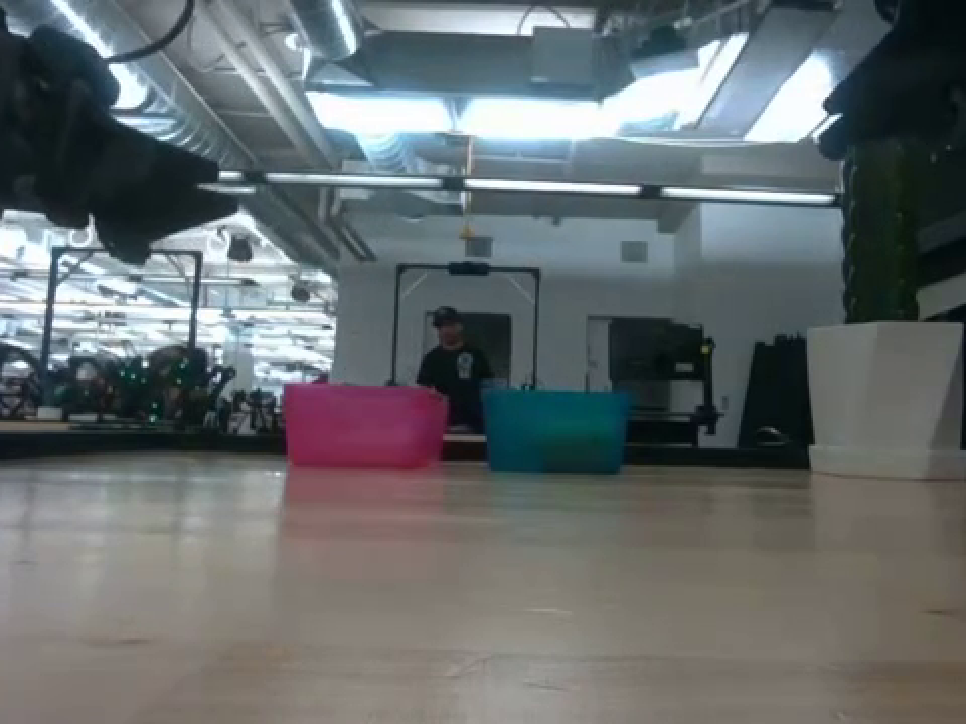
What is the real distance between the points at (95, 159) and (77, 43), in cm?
8.6
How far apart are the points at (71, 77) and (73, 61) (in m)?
0.010
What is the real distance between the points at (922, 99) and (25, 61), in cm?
53.7
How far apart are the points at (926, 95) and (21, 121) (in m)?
0.555
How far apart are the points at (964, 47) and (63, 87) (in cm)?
52.7
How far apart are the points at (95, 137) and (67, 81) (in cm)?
5.7
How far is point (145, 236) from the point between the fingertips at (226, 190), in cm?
6.8
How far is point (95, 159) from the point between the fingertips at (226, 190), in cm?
7.0
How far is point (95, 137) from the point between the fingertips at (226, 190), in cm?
7.2
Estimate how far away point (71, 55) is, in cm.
39.1
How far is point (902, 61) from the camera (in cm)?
40.1
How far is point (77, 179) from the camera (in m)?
0.355
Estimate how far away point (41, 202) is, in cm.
37.9
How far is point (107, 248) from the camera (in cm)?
44.8
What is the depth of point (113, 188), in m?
0.369
